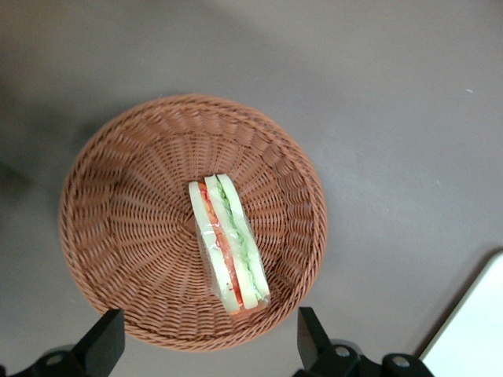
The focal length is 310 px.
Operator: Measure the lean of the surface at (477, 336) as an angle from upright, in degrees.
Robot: 88
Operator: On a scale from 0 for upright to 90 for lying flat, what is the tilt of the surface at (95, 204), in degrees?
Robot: 29
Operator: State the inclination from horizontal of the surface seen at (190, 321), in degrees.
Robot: 53
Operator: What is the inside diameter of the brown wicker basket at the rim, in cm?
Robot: 27.3
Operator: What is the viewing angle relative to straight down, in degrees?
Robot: 9
